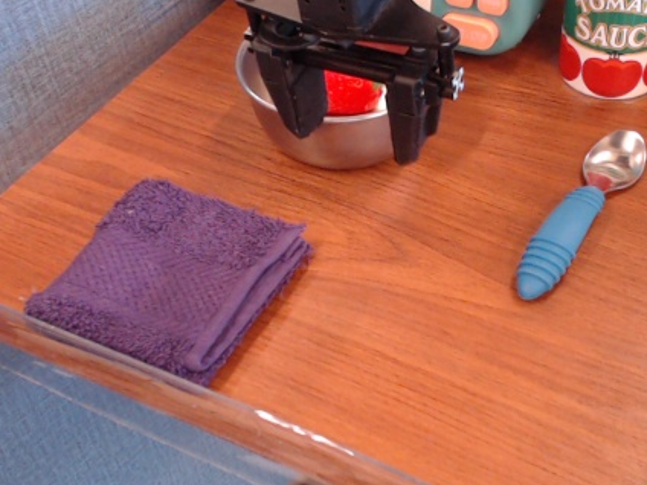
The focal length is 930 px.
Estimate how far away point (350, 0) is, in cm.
35.6
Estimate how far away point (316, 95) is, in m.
0.428
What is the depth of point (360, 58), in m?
0.385
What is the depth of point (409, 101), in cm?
37.5
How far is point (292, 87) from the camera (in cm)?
40.8
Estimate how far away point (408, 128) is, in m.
0.387
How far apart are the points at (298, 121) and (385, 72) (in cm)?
5.7
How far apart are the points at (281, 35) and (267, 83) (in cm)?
2.3
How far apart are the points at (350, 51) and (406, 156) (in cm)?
5.0
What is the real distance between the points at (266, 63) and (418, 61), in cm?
7.2
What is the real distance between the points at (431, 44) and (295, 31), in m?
0.075
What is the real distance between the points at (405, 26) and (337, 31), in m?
0.027
